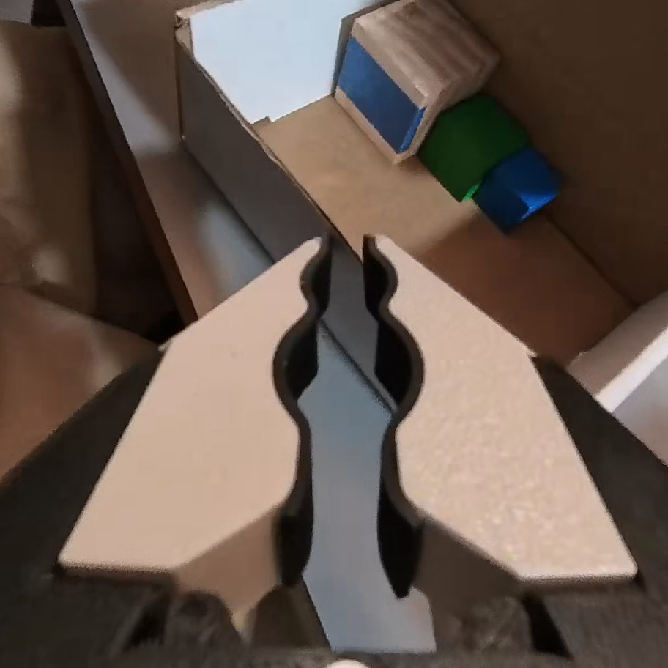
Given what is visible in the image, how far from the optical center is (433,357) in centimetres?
9.4

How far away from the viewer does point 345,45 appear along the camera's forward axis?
0.21 m

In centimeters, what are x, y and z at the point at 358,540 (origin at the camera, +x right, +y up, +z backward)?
(0.7, -5.7, -17.2)

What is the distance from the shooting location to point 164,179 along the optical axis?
20.1cm

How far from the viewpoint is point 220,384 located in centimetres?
9.0

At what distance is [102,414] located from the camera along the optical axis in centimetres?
8.5

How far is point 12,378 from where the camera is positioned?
23.9cm

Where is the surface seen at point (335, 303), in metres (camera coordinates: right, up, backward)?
(0.000, 0.010, -0.174)

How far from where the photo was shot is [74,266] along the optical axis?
297 mm

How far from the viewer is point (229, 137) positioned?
170 millimetres

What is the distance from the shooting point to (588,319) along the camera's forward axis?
21.4cm
